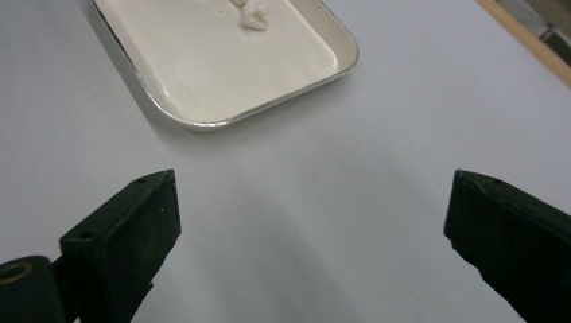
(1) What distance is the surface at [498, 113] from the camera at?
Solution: ~25.0 cm
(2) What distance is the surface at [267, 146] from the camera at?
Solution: ~17.8 cm
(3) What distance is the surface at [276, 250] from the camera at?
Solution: ~15.1 cm
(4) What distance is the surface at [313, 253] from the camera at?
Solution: ~15.5 cm
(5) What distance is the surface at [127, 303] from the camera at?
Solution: ~6.3 cm
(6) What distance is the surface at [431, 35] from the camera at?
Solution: ~27.8 cm
